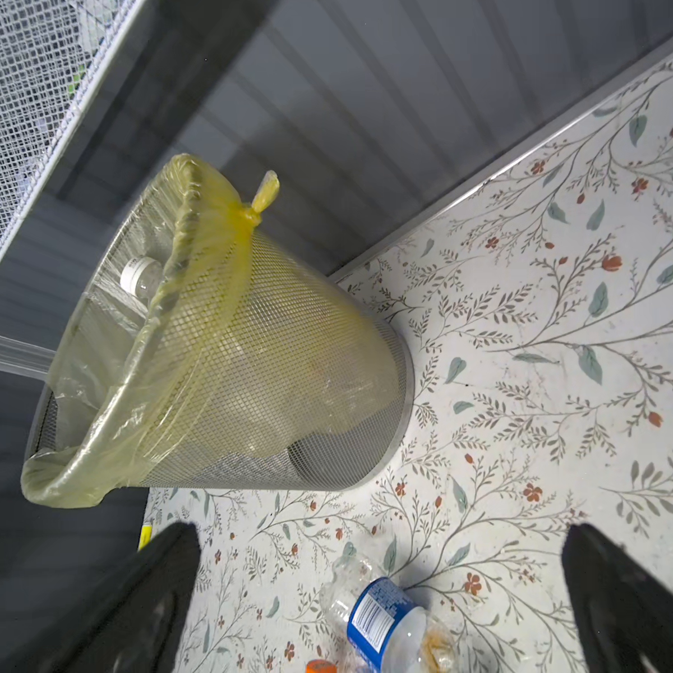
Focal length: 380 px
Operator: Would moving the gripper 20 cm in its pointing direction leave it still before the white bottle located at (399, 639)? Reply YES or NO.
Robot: NO
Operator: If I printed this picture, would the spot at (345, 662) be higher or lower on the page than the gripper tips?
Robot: lower
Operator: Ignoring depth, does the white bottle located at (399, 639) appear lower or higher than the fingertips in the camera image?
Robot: lower
